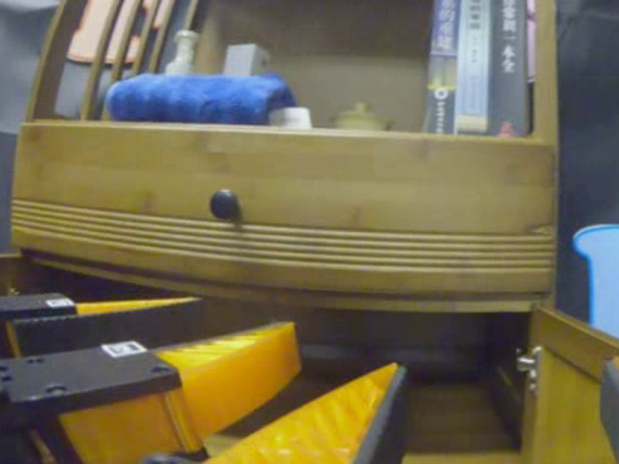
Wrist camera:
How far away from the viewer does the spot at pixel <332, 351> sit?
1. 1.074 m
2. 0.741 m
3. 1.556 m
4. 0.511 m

2

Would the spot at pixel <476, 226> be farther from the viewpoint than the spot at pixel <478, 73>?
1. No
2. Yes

1

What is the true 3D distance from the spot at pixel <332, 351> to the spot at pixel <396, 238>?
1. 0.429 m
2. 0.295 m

1

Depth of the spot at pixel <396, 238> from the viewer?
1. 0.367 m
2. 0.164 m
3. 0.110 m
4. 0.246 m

1

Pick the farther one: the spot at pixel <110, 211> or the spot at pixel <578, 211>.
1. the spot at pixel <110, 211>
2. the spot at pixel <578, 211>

2

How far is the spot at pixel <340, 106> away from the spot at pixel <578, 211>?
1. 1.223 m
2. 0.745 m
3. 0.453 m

3

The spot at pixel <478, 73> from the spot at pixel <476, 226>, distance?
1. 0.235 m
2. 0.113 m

1

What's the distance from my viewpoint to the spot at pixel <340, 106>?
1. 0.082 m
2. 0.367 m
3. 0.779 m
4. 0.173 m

3

